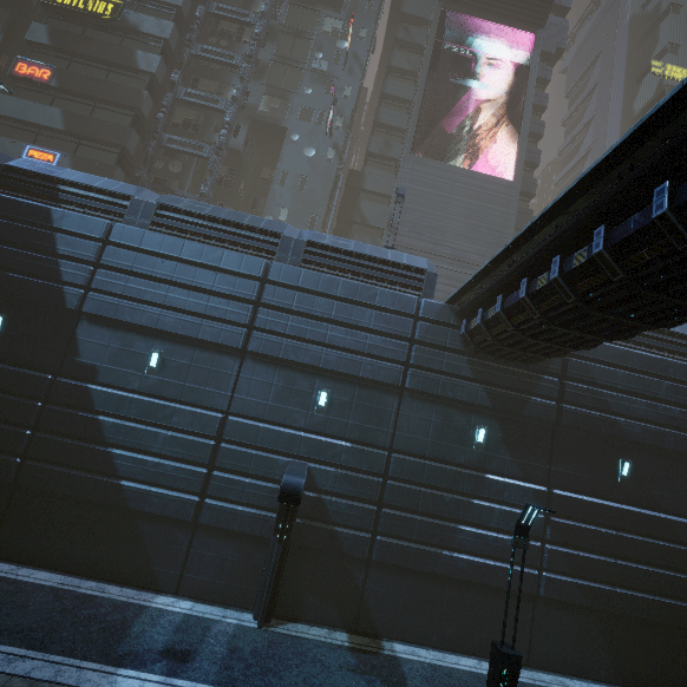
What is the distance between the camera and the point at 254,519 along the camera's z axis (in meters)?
12.5

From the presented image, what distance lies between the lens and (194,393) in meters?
13.5

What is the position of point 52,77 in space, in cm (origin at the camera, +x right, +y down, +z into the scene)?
(-1959, -1790, 2606)

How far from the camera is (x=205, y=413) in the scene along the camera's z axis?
13.1 m

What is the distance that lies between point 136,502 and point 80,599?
2.78m

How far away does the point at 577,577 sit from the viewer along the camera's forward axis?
519 inches

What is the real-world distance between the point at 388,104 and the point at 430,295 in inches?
1052

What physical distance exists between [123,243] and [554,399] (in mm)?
17251

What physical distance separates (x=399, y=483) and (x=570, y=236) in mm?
9302

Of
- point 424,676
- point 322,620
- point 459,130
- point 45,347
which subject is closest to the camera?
point 424,676

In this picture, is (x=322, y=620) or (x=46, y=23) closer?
(x=322, y=620)

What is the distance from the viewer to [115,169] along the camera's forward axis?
2511cm

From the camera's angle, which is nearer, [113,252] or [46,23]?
[113,252]

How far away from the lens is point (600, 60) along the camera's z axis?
5905 cm

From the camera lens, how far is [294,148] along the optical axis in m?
29.9

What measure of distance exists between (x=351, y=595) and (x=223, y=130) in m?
29.2

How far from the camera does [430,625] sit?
41.0 ft

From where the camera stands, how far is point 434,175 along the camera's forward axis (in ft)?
94.2

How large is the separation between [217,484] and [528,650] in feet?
39.7

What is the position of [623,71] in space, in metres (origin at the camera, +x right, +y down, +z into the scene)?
(38.25, -37.03, 52.23)

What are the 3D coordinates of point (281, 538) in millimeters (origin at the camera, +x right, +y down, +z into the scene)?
(-1941, 6144, 11716)

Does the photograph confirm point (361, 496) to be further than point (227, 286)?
No

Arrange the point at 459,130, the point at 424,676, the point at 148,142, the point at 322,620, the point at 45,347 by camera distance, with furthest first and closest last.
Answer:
the point at 459,130, the point at 148,142, the point at 45,347, the point at 322,620, the point at 424,676
